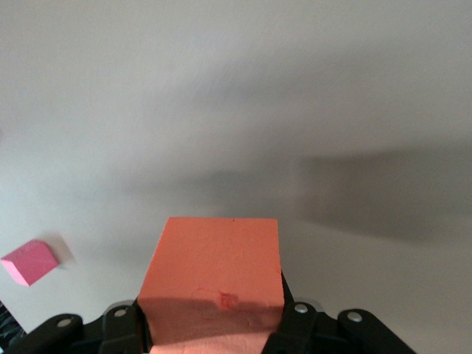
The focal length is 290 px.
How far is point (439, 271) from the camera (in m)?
0.22
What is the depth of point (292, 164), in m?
0.24
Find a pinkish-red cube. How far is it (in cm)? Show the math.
Location: (29, 262)
Edges: (20, 247), (39, 277)
Apparent span = sqrt((39 - 20)**2 + (277 - 247)**2) = 36 px
Actual span ~ 7.1 cm
Depth = focal length * actual span / apparent span = 290 * 7.1 / 36 = 57.2 cm
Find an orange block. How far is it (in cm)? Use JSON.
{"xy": [214, 258], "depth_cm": 13.3}
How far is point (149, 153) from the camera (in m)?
0.31
